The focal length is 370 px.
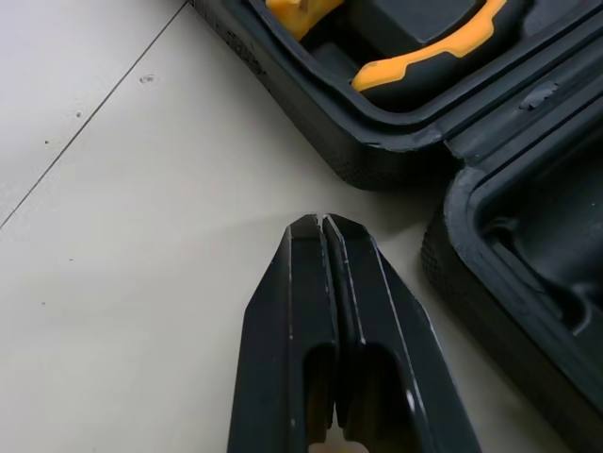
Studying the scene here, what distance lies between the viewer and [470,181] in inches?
2.98

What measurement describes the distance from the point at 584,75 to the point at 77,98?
0.147m

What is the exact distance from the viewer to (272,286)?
65 millimetres

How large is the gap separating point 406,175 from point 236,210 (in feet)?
0.152

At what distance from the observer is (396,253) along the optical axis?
99 mm

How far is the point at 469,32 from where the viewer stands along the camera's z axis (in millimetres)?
91

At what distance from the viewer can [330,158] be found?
101mm

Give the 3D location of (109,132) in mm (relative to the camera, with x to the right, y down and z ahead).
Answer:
(-62, -30, 118)

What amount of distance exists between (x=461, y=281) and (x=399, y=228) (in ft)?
0.106

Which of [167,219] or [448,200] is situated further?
[167,219]

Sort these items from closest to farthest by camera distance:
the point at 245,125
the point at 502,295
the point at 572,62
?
1. the point at 502,295
2. the point at 572,62
3. the point at 245,125

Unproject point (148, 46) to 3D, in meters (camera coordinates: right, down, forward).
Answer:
(-0.054, -0.063, 0.129)

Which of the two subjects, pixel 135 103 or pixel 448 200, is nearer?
pixel 448 200

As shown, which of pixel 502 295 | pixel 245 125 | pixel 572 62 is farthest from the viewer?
pixel 245 125

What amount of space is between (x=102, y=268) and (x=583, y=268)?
0.119 metres

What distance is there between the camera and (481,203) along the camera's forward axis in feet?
0.245

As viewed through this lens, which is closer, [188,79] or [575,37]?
[575,37]

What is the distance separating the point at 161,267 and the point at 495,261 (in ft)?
0.263

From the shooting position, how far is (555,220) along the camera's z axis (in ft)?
0.280

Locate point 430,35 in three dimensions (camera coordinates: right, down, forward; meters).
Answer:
(0.033, -0.049, 0.094)

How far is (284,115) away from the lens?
4.39 inches

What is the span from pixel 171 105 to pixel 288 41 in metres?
0.046

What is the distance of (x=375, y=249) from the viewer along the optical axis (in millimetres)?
72
